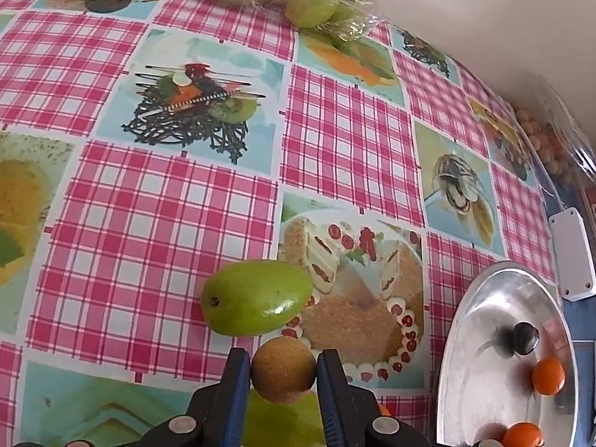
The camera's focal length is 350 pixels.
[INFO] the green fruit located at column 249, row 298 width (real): 3 centimeters.
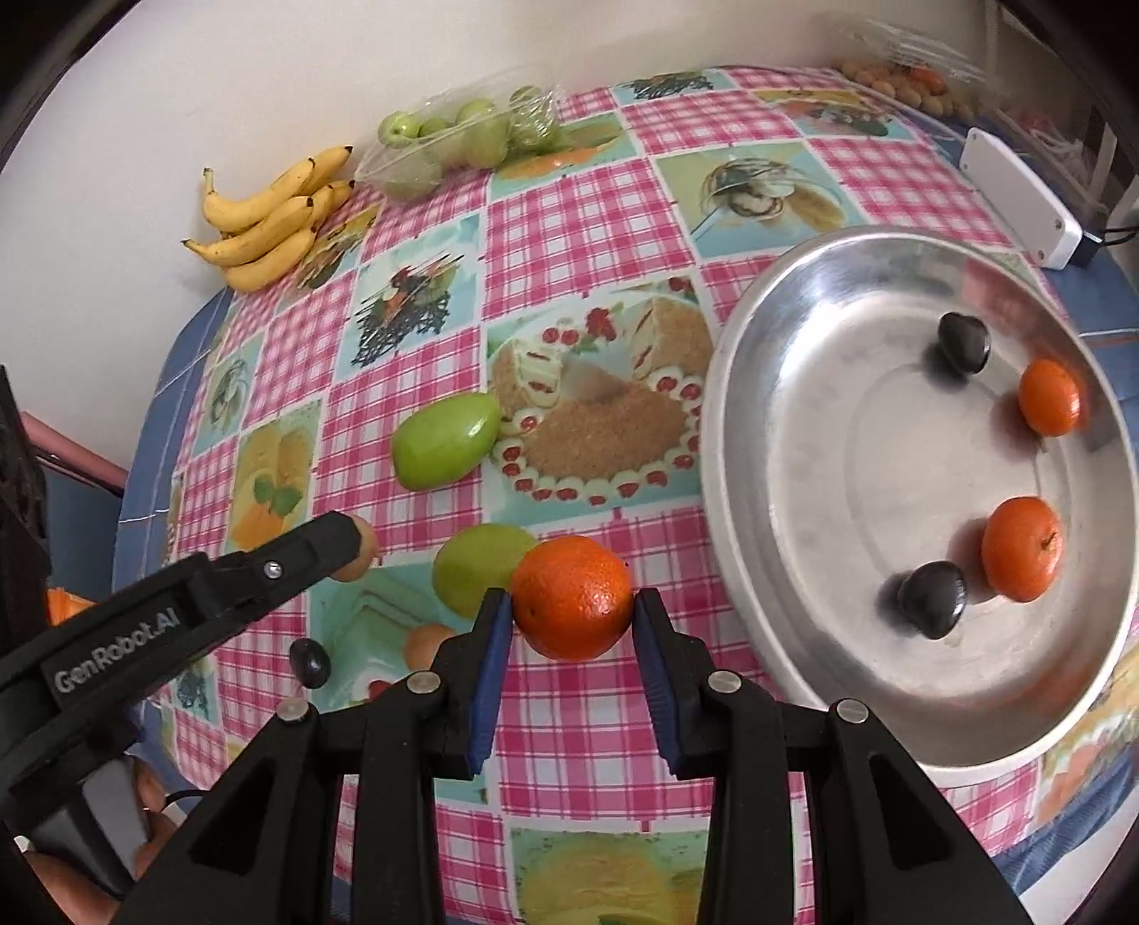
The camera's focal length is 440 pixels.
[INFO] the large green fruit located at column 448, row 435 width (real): 4 centimeters.
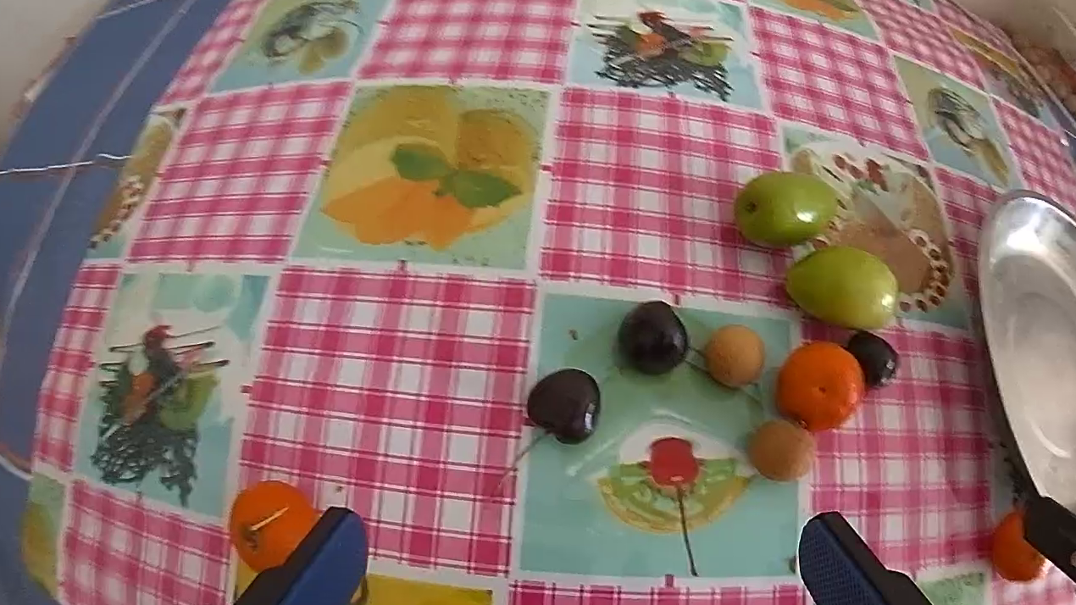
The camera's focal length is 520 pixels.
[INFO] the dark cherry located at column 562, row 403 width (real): 3 centimeters.
